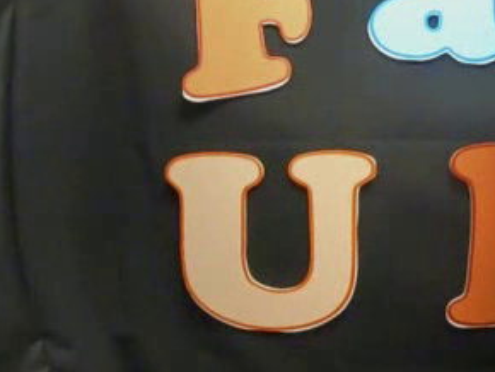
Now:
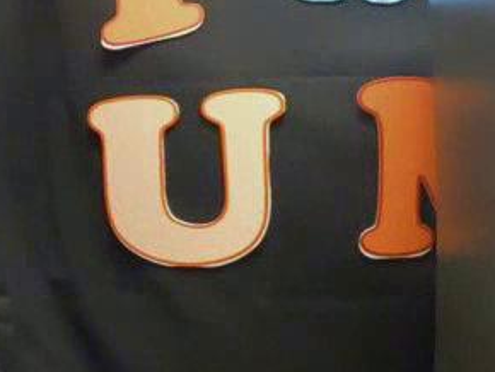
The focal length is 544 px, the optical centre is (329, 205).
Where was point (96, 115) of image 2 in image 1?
[175, 170]
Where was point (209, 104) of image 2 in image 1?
[295, 166]
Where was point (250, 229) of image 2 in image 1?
[334, 295]
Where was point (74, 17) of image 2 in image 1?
[151, 64]
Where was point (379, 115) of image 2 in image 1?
[472, 182]
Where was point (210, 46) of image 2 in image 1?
[297, 103]
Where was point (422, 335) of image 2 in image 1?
out of view
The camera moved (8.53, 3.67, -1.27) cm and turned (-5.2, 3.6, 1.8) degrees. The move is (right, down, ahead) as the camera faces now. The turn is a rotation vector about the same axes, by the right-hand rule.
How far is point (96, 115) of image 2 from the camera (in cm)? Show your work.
Same point in image 1: (175, 170)
Lens distortion: too large to triangulate
Depth ≈ 85.3 cm
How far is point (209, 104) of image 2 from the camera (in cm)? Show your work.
Same point in image 1: (295, 166)
Lens distortion: too large to triangulate
Depth ≈ 84.8 cm
